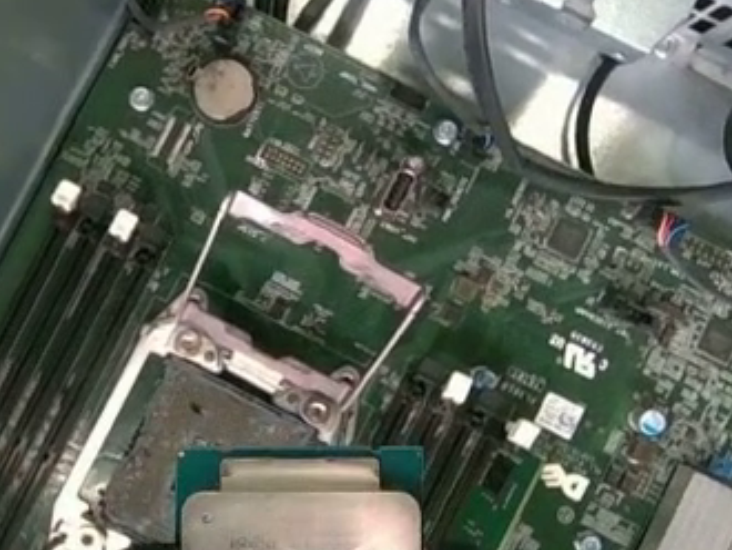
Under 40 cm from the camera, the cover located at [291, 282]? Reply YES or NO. YES
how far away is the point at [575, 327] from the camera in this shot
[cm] I'd estimate 29.8 cm.
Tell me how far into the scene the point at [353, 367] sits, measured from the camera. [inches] 11.4 in from the camera.
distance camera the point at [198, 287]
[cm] 28.4 cm, roughly.
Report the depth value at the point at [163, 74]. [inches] Estimated at 11.2 in.
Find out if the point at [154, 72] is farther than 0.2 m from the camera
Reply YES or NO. YES
